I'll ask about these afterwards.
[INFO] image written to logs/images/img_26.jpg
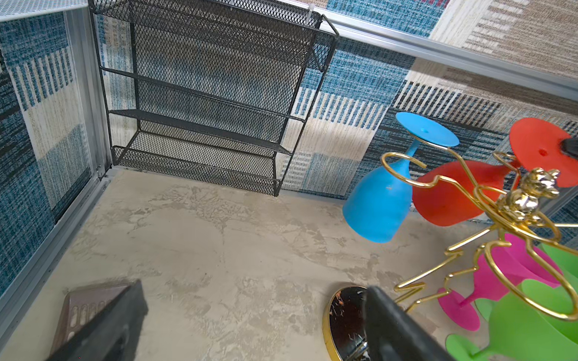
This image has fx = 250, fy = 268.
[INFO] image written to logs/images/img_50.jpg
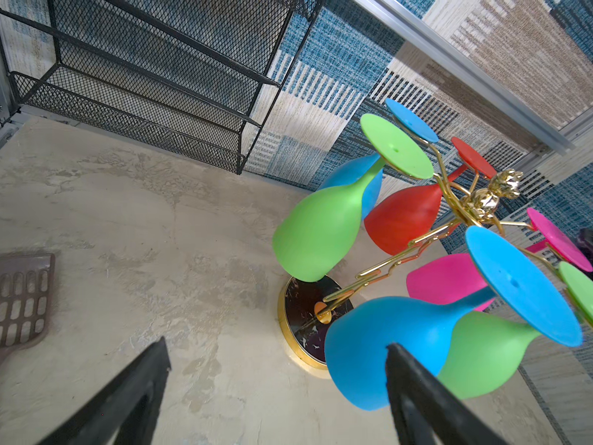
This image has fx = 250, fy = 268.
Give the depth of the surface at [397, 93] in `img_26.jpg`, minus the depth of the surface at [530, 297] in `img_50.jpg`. 41.8cm
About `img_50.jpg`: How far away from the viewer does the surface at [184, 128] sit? 47.9cm
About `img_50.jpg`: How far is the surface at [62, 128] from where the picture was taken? 40.8cm
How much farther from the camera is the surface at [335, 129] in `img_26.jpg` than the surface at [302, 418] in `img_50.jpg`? 26.7cm
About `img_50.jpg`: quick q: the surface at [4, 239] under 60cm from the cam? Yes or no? yes
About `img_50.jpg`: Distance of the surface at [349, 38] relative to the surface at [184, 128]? 35.2cm
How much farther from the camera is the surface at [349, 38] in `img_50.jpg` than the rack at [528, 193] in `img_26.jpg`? 19.8cm
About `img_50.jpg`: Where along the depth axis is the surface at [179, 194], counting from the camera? 45.6cm
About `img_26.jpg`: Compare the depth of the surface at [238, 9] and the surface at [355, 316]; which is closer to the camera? the surface at [238, 9]
